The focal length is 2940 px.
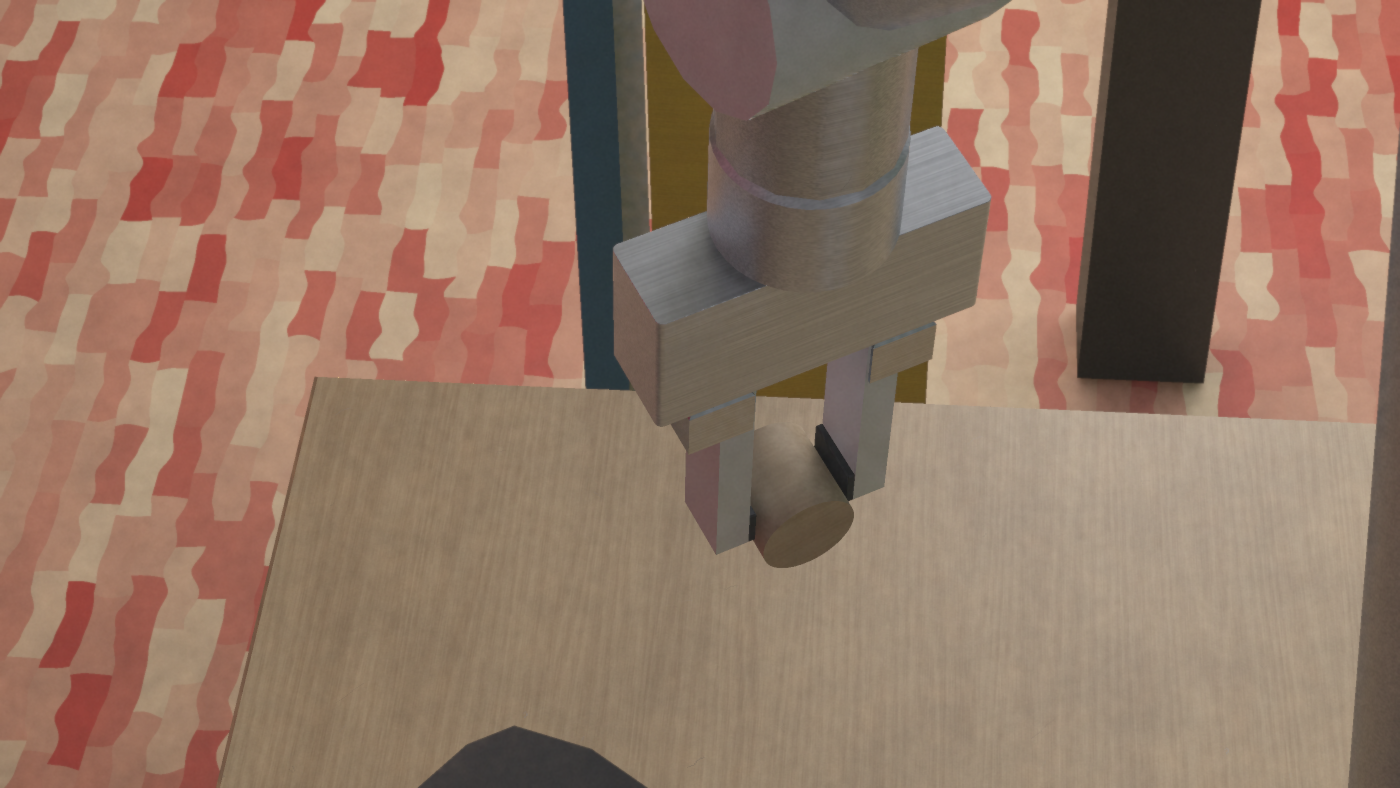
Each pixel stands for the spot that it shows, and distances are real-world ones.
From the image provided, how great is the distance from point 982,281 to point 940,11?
186.2cm

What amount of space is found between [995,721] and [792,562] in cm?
17.7

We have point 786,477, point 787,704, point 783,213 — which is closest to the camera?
point 783,213

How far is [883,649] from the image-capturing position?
110.1 centimetres

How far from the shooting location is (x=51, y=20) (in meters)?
2.815

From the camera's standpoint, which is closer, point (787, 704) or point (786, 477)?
point (786, 477)

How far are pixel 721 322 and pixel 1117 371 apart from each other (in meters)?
1.662

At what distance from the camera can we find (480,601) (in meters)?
1.120

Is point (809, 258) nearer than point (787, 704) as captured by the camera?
Yes

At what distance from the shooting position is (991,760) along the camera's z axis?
1063 millimetres

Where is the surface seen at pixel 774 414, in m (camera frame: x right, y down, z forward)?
(0.030, 0.008, 1.188)

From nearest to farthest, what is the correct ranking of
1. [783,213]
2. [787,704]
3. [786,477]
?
[783,213]
[786,477]
[787,704]

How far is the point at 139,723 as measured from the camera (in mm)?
2210

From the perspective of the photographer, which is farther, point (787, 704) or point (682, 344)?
point (787, 704)

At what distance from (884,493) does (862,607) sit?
2.36 inches

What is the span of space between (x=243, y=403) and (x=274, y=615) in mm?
1350

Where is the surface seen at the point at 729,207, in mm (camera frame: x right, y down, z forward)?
(8, -50, 791)

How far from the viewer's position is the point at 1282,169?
2.637 meters

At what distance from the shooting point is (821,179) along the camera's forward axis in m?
0.767

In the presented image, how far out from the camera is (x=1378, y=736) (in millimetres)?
637

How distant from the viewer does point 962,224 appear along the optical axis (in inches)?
32.72

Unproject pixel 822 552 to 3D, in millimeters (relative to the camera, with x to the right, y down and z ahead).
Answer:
(39, 50, 936)

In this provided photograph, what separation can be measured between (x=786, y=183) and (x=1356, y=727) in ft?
0.704
